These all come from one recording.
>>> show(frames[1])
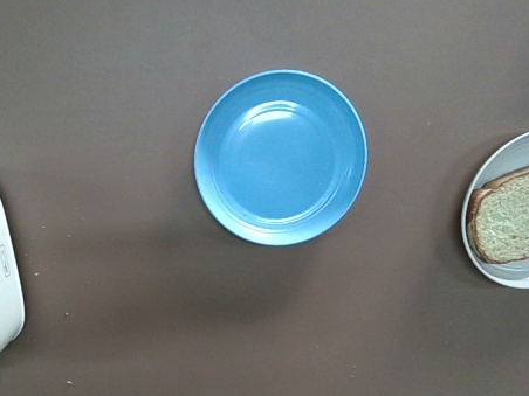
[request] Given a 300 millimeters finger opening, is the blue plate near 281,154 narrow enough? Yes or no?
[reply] yes
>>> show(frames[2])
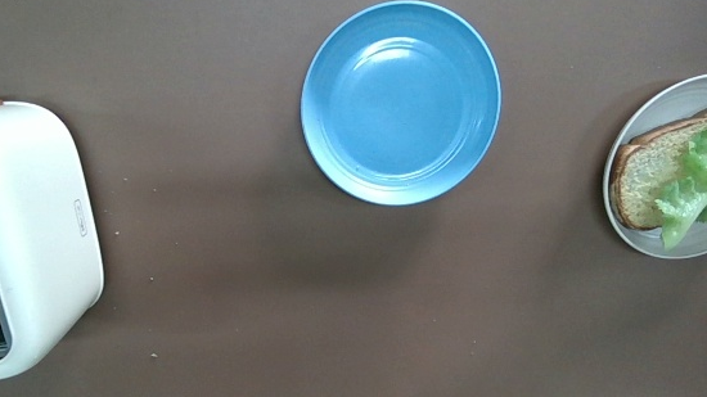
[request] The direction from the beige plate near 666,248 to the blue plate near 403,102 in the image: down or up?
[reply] up
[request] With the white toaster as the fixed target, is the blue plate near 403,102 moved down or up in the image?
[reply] down
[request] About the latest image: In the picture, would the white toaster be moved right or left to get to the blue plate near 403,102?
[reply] right
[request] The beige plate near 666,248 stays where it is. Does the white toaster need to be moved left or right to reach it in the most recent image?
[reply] right
